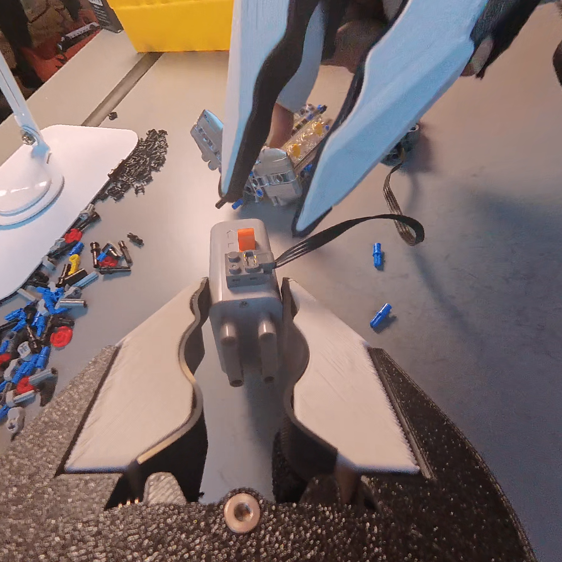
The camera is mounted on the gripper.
What's the camera's distance to pixel (x=83, y=272)? ~9.2 inches.
Which sits closer to the camera, pixel (x=436, y=364) or pixel (x=10, y=135), in this frame? Pixel (x=436, y=364).
Which lies at the greater depth: pixel (x=449, y=49) or pixel (x=5, y=362)? Pixel (x=5, y=362).
How far does the camera sit from pixel (x=118, y=265)? ~9.5 inches.
